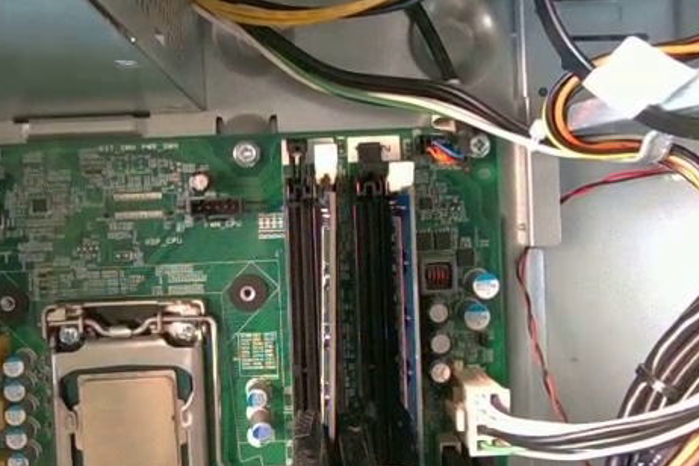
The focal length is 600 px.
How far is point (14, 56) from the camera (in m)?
0.110
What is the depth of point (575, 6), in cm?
19.4
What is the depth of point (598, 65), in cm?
12.5
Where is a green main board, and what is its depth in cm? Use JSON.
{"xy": [71, 239], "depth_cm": 18.8}
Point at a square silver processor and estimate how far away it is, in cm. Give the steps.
Pixel: (129, 427)
Endpoints: (77, 427), (178, 422)
Size in the image = √((178 - 77)² + (427 - 422)²) = 101 px
True size ≈ 3.1 cm
Distance from the camera = focal length · true size / size in the image = 600 · 3.1 / 101 = 18.4 cm
